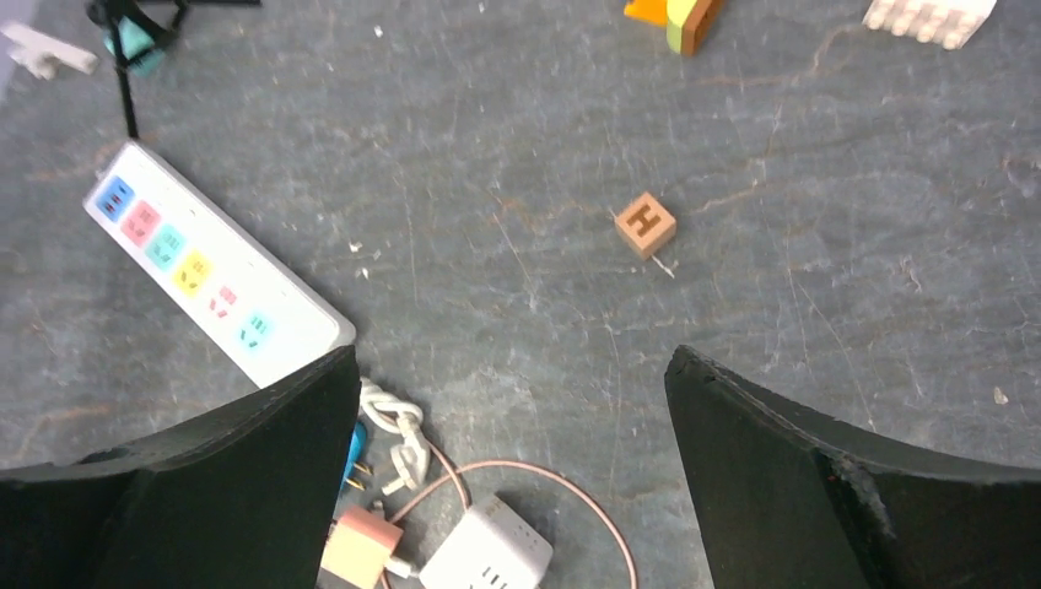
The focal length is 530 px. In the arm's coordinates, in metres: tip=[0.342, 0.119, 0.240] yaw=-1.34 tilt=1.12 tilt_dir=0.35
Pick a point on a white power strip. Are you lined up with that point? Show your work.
White power strip: pixel (254, 307)
Where the gripper would land if it went straight down: (598, 391)
Offset right in the image: about -0.265 m
Offset up in the image: about 0.067 m
Image right, in the arm's axes = (cos(yaw), sin(yaw)) = (cos(-1.34), sin(-1.34)) = (0.229, -0.973)
Image up, in the arm's axes = (-sin(yaw), cos(yaw)) = (0.973, 0.229)
Move = offset right * image right + offset up * image up = -0.265 * (0.229, -0.973) + 0.067 * (0.973, 0.229) = (0.005, 0.273) m
New position = tip + move = (0.342, 0.119) + (0.005, 0.273) = (0.347, 0.392) m
Length of the move = sqrt(0.005^2 + 0.273^2) = 0.273 m
Lined up (within 0.02 m)? 0.273 >= 0.02, so no
